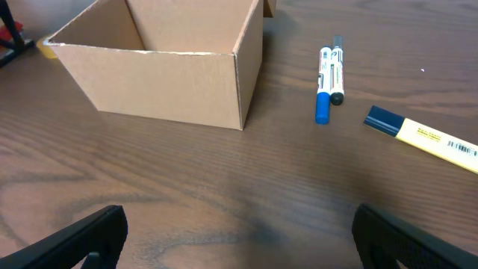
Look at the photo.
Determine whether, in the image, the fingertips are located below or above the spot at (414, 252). Above
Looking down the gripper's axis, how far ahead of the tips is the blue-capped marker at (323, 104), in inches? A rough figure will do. 7 in
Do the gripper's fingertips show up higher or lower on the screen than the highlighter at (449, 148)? Lower
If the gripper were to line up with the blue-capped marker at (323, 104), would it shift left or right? Right
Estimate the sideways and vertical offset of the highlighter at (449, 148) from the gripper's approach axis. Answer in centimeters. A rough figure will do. Right by 20 cm, down by 4 cm
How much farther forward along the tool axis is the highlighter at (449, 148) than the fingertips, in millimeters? 129 mm
